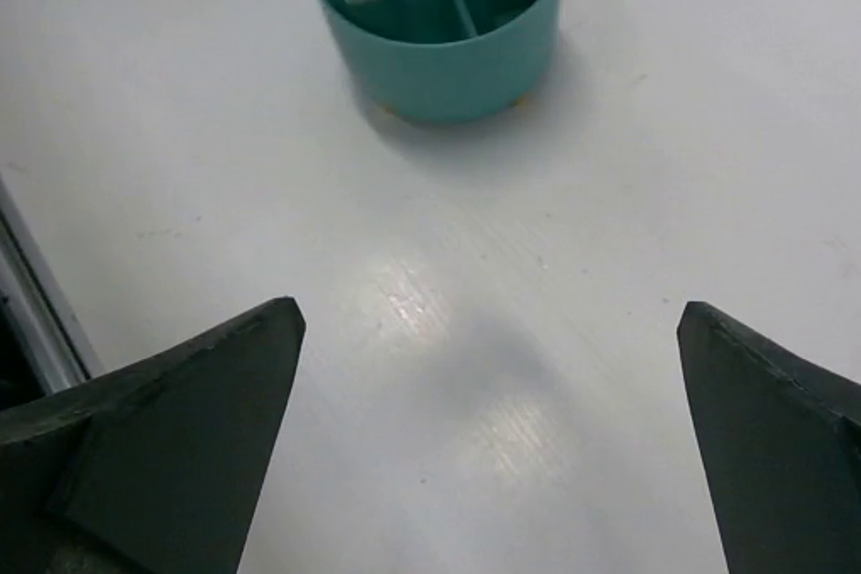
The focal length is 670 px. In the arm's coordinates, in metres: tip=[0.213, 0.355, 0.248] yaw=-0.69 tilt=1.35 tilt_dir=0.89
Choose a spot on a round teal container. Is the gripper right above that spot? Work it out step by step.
Round teal container: pixel (438, 71)
Spot straight below the gripper: (516, 466)
Offset right in the image ≈ -0.042 m
Offset up in the image ≈ 0.202 m
Image right, in the arm's axes = (cos(yaw), sin(yaw)) = (cos(-0.69), sin(-0.69)) = (0.771, -0.637)
Image up, in the arm's axes = (-sin(yaw), cos(yaw)) = (0.637, 0.771)
Move = offset right · image right + offset up · image up = -0.042 · (0.771, -0.637) + 0.202 · (0.637, 0.771) = (0.096, 0.182) m
Goal = tip + move = (0.213, 0.355) + (0.096, 0.182) = (0.309, 0.537) m
Length of the move = √(0.096² + 0.182²) = 0.206 m
Lined up (within 0.02 m)? 0.206 ≥ 0.02, so no
